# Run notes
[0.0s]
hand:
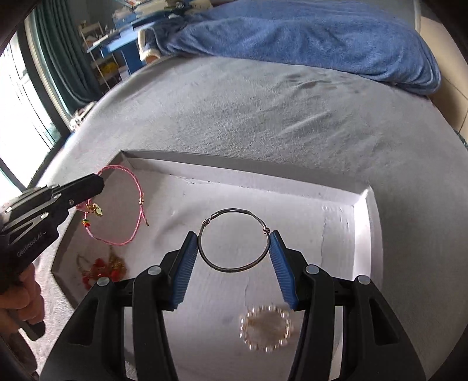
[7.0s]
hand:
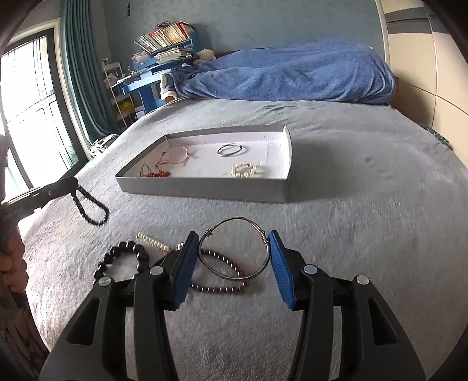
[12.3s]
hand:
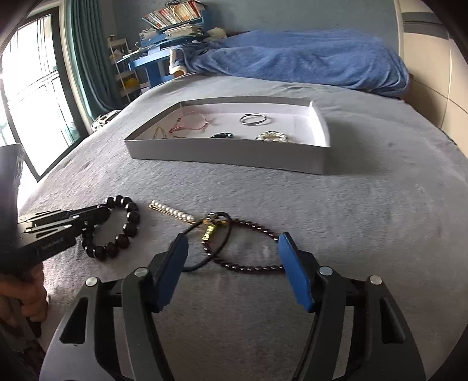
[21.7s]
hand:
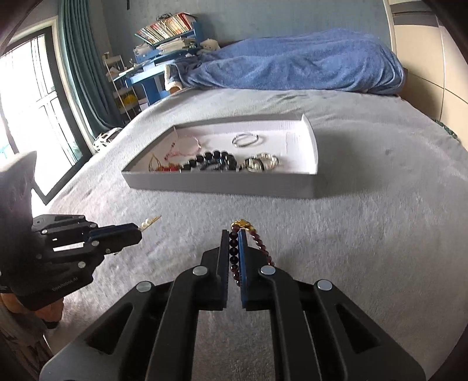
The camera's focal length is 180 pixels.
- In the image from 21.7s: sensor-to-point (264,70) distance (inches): 30.1
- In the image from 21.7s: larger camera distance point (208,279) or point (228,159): point (228,159)
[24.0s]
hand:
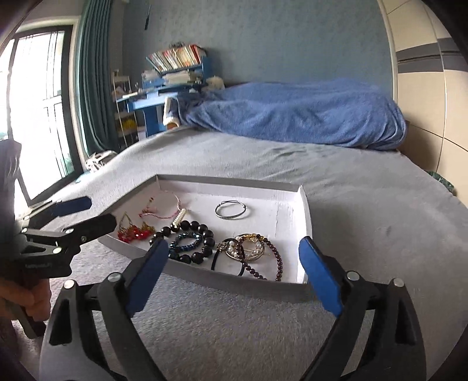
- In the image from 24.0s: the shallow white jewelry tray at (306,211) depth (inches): 8.9
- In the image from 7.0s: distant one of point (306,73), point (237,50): point (237,50)
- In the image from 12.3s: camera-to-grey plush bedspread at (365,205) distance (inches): 5.9
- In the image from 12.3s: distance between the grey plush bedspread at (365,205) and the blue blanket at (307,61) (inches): 34.8
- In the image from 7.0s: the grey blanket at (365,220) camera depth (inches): 6.7
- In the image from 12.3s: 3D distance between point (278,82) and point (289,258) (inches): 31.5
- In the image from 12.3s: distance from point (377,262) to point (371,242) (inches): 0.8
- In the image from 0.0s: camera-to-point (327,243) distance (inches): 5.4
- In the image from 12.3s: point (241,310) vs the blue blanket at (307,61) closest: point (241,310)
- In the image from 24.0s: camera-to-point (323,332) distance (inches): 4.3
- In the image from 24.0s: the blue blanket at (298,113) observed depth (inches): 31.4
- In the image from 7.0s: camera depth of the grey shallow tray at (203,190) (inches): 9.4
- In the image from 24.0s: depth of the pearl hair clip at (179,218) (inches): 10.8
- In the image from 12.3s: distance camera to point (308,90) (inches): 20.0
